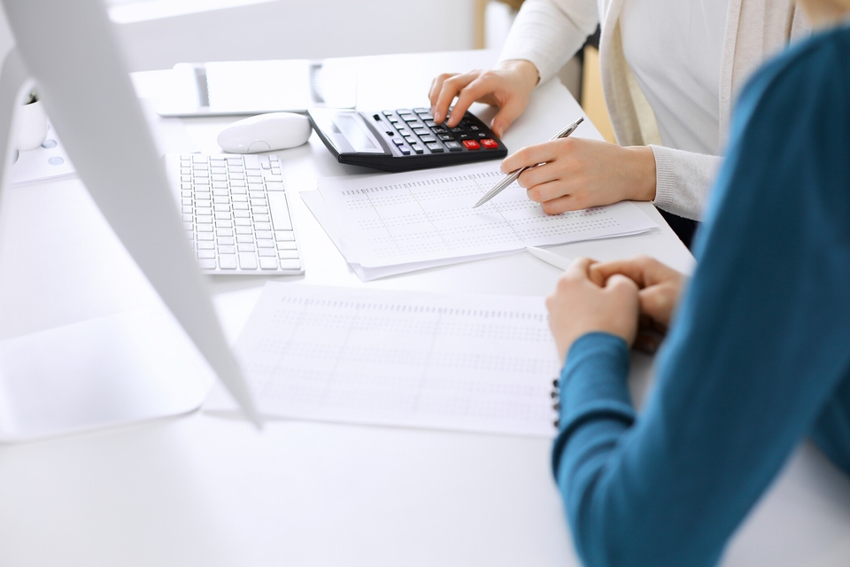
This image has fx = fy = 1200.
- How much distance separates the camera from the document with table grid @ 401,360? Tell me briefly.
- It's roughly 926 millimetres from the lens.
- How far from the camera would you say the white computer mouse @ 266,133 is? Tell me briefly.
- About 1237 millimetres.
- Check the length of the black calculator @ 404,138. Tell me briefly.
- around 197 millimetres
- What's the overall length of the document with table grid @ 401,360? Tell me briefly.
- I make the document with table grid @ 401,360 about 249 millimetres.
